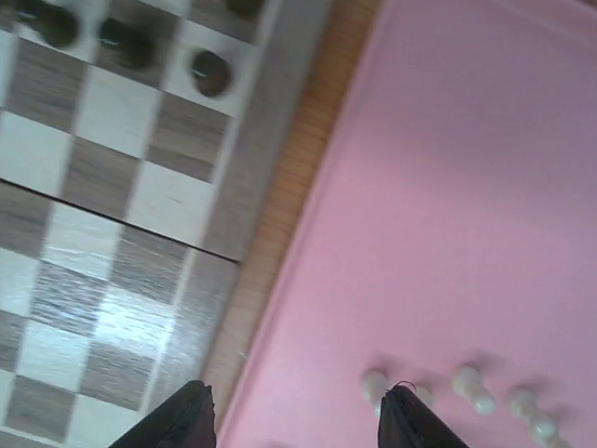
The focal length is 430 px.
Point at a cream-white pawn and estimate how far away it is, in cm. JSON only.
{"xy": [466, 381], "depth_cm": 23.0}
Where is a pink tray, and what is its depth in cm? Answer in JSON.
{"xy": [469, 233], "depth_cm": 21.1}
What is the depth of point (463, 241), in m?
0.212
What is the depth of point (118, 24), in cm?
14.9
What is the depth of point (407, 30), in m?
0.186
